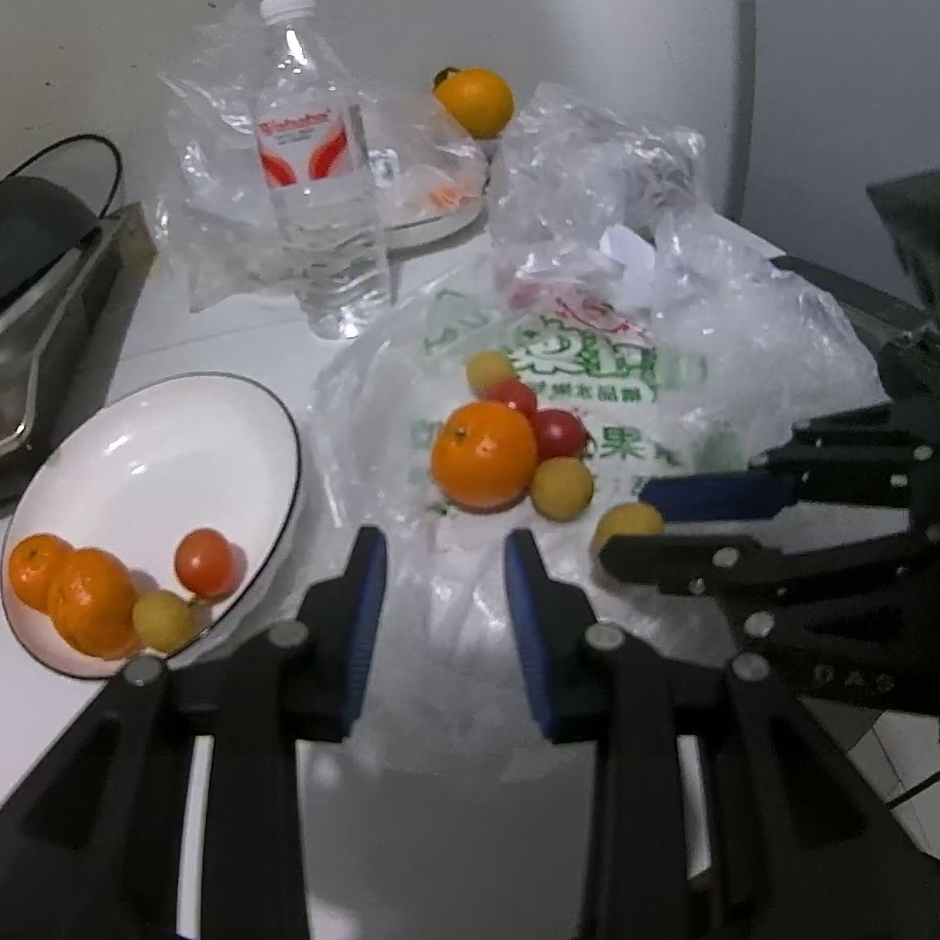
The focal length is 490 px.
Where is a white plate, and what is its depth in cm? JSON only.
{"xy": [193, 451], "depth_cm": 24.3}
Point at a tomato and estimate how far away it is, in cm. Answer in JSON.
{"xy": [206, 560], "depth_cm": 16.7}
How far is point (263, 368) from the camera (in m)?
0.307
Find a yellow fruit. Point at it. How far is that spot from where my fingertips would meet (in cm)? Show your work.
Where the fingertips would meet: pixel (439, 549), depth ≈ 13.1 cm
Yellow fruit: pixel (561, 487), depth ≈ 18.9 cm
Ahead = object depth - fingertip depth = 18.9 - 13.1 = 5.8 cm
Right of the fingertips ≈ 4.9 cm
Down from the fingertips ≈ -0.9 cm
Distance = √(ahead² + right² + down²) = √(5.8² + 4.9² + (-0.9)²) = 7.6 cm
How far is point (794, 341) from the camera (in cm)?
22.6
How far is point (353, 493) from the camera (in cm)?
17.3
